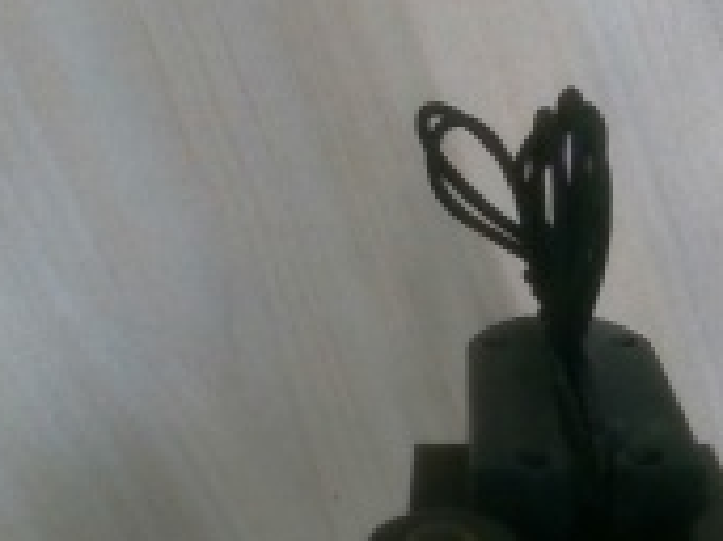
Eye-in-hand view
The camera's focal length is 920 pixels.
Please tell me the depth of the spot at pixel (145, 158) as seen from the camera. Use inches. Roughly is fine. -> 6 in
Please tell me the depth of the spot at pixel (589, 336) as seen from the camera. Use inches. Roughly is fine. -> 4 in
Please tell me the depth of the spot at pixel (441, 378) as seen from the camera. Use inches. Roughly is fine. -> 6 in
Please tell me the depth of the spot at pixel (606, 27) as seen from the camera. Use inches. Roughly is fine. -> 6 in
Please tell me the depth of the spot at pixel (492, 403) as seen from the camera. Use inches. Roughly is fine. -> 3 in
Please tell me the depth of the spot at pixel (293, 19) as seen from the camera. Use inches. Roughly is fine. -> 6 in
